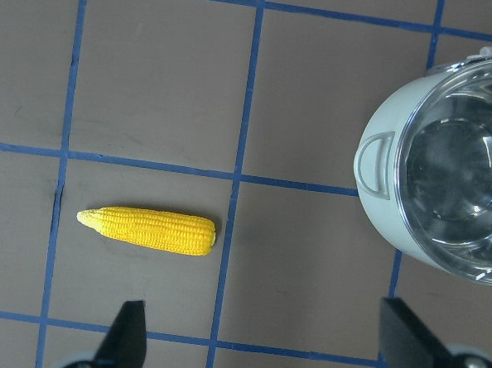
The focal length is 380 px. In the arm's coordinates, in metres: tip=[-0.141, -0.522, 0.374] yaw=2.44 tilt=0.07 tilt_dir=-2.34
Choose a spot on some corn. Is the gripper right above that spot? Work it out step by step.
Corn: pixel (171, 231)
Spot straight below the gripper: (237, 203)
Error right in the image ≈ -0.086 m
Error up in the image ≈ -0.031 m
Image right, in the arm's axes = (cos(yaw), sin(yaw)) = (cos(2.44), sin(2.44)) = (-0.764, 0.645)
Image up, in the arm's axes = (-sin(yaw), cos(yaw)) = (-0.645, -0.764)
Move = error right × image right + error up × image up = -0.086 × (-0.764, 0.645) + (-0.031) × (-0.645, -0.764) = (0.086, -0.032) m
Target = tip + move = (-0.141, -0.522) + (0.086, -0.032) = (-0.055, -0.554) m
Distance to move = √(0.086² + (-0.032)²) = 0.092 m
Lined up (within 0.02 m)? 0.092 ≥ 0.02, so no
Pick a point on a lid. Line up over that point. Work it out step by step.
Lid: pixel (443, 175)
Spot straight below the gripper: (237, 203)
Error right in the image ≈ 0.269 m
Error up in the image ≈ 0.036 m
Image right, in the arm's axes = (cos(yaw), sin(yaw)) = (cos(2.44), sin(2.44)) = (-0.764, 0.645)
Image up, in the arm's axes = (-sin(yaw), cos(yaw)) = (-0.645, -0.764)
Move = error right × image right + error up × image up = 0.269 × (-0.764, 0.645) + 0.036 × (-0.645, -0.764) = (-0.229, 0.146) m
Target = tip + move = (-0.141, -0.522) + (-0.229, 0.146) = (-0.370, -0.376) m
Distance to move = √((-0.229)² + 0.146²) = 0.272 m
Lined up before moving (within 0.02 m)? 0.272 ≥ 0.02, so no
